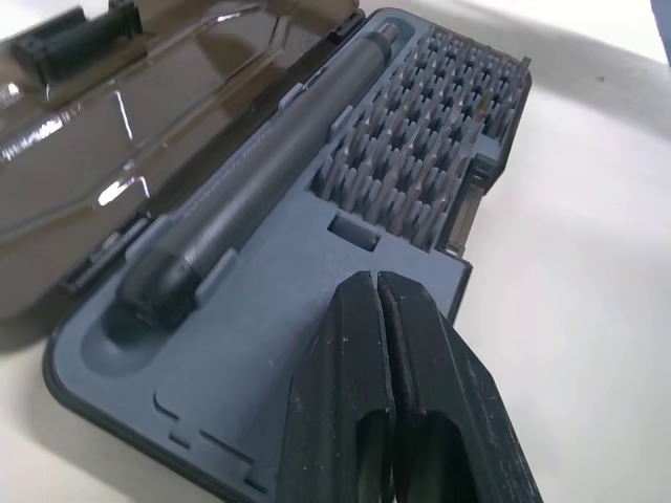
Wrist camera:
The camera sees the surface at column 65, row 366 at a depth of 3 in.
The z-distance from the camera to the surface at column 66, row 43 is 6 in.
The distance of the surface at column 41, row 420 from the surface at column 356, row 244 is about 3 in.
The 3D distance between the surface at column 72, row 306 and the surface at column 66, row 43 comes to 4 in.
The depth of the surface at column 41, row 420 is 4 in.
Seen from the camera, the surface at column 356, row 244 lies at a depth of 5 in.
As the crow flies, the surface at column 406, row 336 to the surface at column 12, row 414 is 4 in.
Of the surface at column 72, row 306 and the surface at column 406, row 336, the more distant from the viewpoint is the surface at column 72, row 306.
